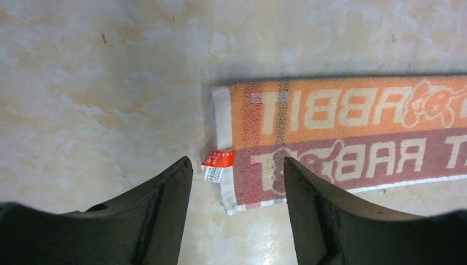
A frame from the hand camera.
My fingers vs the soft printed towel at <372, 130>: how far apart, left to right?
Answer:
Just about 147 mm right.
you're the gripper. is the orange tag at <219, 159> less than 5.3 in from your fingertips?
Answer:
Yes.
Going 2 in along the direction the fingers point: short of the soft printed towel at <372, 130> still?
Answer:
Yes.
